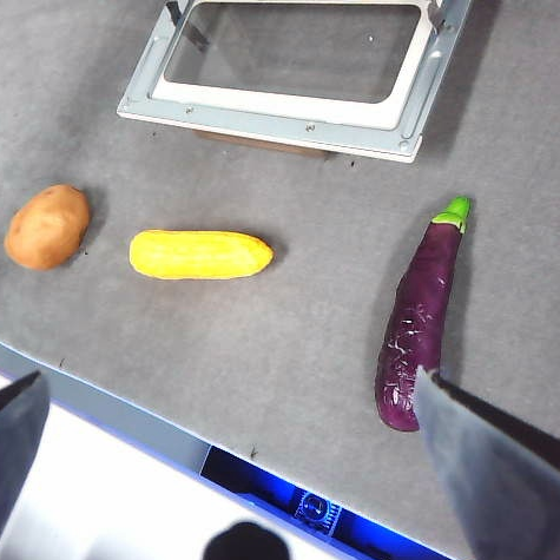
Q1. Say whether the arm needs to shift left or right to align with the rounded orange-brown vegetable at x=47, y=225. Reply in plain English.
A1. For alignment with the rounded orange-brown vegetable at x=47, y=225, the direction of travel is left.

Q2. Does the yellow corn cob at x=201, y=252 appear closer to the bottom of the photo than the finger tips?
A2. No.

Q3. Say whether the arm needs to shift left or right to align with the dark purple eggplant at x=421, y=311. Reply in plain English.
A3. For alignment with the dark purple eggplant at x=421, y=311, the direction of travel is right.

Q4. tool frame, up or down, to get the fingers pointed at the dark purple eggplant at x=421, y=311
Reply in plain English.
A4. In the end effector's frame, the vertical direction toward the dark purple eggplant at x=421, y=311 is down.

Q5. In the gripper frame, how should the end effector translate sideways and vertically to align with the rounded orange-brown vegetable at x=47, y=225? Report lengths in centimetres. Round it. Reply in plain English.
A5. The sideways and vertical offset from the gripper's axis to the rounded orange-brown vegetable at x=47, y=225 is 18 centimetres to the left and 6 centimetres down.

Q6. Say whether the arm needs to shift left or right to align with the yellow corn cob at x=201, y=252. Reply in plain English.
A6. For alignment with the yellow corn cob at x=201, y=252, the direction of travel is left.

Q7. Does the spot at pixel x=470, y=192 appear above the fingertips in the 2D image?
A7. Yes.

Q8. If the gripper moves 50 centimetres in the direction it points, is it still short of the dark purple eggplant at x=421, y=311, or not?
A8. No

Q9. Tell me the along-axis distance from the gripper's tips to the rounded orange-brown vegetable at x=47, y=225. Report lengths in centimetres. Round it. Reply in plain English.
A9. Along the gripper's pointing direction, the rounded orange-brown vegetable at x=47, y=225 lies ahead of the fingertips by 39 centimetres.

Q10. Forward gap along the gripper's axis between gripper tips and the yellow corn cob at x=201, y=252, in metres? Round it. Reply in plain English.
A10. The approach-axis offset between the TCP and the yellow corn cob at x=201, y=252 is 0.32 metres.

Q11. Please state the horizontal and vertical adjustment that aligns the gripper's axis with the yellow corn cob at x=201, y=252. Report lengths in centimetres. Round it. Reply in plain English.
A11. In the gripper's own frame, pointing the fingers straight at the yellow corn cob at x=201, y=252 calls for a shift of 3 centimetres to the left and 7 centimetres down.

